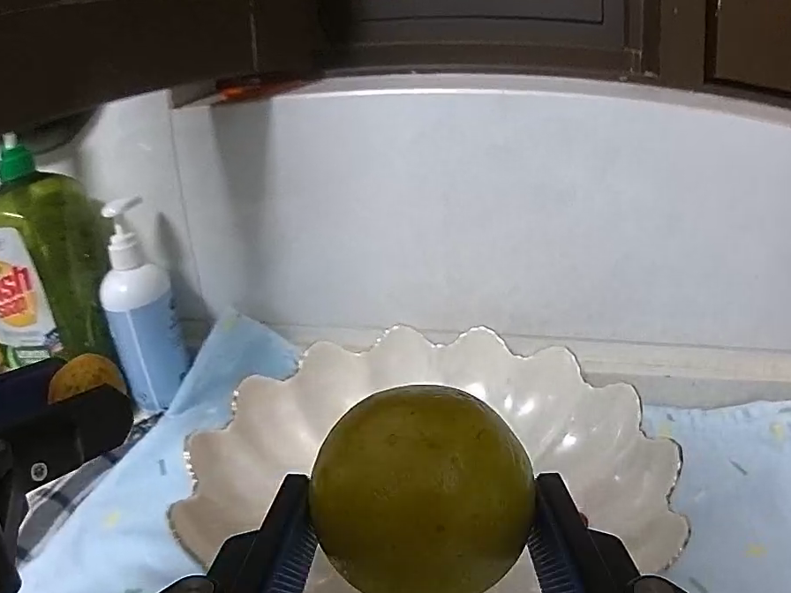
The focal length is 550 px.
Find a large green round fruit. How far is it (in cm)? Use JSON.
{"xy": [423, 495], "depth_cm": 9.3}
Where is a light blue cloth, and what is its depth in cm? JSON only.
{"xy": [750, 490], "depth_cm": 32.5}
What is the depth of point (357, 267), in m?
0.417
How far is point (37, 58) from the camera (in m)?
0.181
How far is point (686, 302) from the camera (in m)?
0.386
